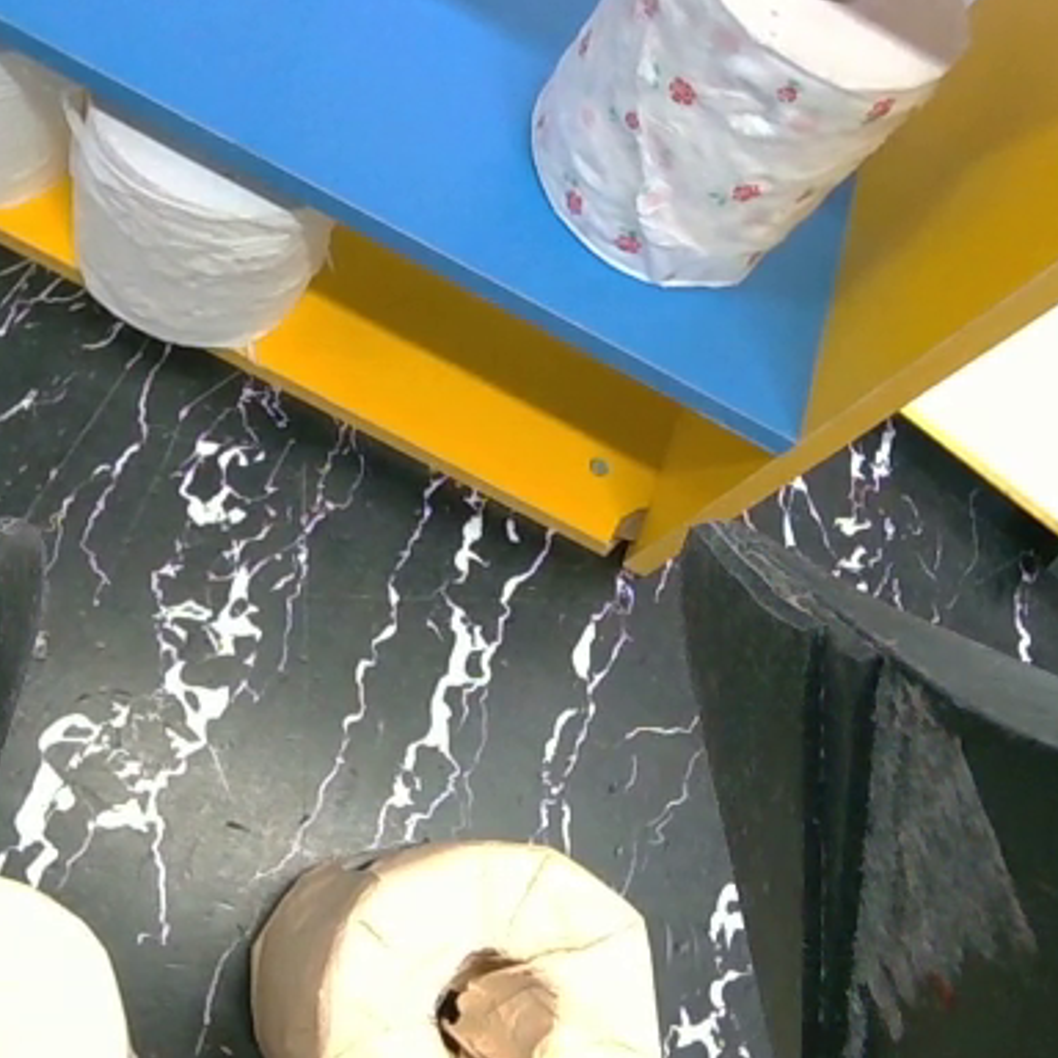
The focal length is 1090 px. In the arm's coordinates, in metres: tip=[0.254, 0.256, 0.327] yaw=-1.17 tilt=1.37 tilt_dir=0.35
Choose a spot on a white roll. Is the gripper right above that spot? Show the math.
White roll: pixel (781, 20)
Going straight down, the gripper lands at: (181, 831)
Error right in the image ≈ 0.135 m
Error up in the image ≈ 0.196 m
Image right, in the arm's axes = (cos(yaw), sin(yaw)) = (cos(-1.17), sin(-1.17)) = (0.390, -0.921)
Image up, in the arm's axes = (-sin(yaw), cos(yaw)) = (0.921, 0.390)
Move = error right · image right + error up · image up = 0.135 · (0.390, -0.921) + 0.196 · (0.921, 0.390) = (0.233, -0.048) m
Target = tip + move = (0.254, 0.256) + (0.233, -0.048) = (0.487, 0.208) m
Distance to move = √(0.233² + (-0.048)²) = 0.238 m
Lined up (within 0.02 m)? 0.238 ≥ 0.02, so no
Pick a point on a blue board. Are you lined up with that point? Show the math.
Blue board: pixel (320, 9)
Going straight down, the gripper lands at: (181, 831)
Error right in the image ≈ 0.016 m
Error up in the image ≈ 0.283 m
Image right, in the arm's axes = (cos(yaw), sin(yaw)) = (cos(-1.17), sin(-1.17)) = (0.390, -0.921)
Image up, in the arm's axes = (-sin(yaw), cos(yaw)) = (0.921, 0.390)
Move = error right · image right + error up · image up = 0.016 · (0.390, -0.921) + 0.283 · (0.921, 0.390) = (0.267, 0.096) m
Target = tip + move = (0.254, 0.256) + (0.267, 0.096) = (0.521, 0.352) m
Distance to move = √(0.267² + 0.096²) = 0.284 m
Lined up (within 0.02 m)? 0.284 ≥ 0.02, so no
